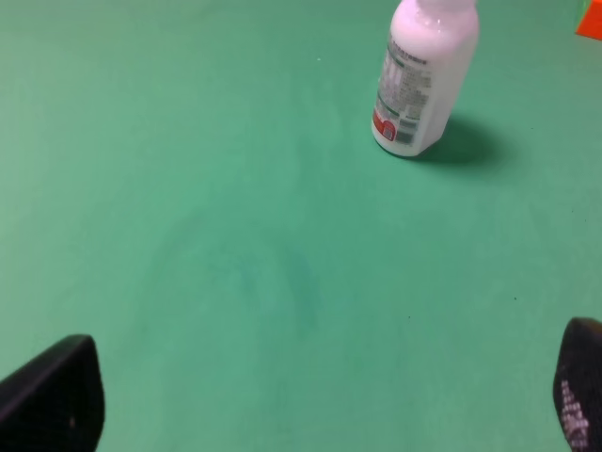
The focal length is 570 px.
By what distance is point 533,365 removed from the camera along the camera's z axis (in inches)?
14.44

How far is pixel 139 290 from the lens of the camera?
15.04 inches

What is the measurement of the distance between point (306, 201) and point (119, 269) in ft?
0.459

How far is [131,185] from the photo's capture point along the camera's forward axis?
1.403 ft

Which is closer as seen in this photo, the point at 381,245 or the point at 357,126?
the point at 381,245

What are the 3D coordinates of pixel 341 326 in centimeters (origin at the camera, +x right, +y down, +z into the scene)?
(2.7, 6.8, 37.4)

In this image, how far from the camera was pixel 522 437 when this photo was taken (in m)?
0.343

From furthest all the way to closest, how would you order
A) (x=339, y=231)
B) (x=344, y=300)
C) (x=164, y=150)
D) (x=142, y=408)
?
(x=164, y=150)
(x=339, y=231)
(x=344, y=300)
(x=142, y=408)

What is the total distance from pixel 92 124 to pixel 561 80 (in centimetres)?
39.9

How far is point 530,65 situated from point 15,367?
47.2 cm

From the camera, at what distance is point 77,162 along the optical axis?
1.434 feet

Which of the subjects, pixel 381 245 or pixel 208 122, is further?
pixel 208 122

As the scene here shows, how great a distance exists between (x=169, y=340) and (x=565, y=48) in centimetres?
43.4

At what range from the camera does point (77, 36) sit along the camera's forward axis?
511 mm

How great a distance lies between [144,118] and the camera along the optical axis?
0.463 metres

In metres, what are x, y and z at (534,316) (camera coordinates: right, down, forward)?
(0.156, 0.063, 0.385)

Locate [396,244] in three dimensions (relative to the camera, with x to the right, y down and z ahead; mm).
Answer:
(69, 15, 409)

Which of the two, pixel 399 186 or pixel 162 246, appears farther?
pixel 399 186

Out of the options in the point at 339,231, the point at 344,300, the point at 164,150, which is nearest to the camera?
the point at 344,300

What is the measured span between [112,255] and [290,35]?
26.1 cm

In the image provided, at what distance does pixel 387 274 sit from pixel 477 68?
22.9 centimetres

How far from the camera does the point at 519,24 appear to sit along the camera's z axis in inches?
21.48

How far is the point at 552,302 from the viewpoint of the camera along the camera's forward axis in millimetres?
391
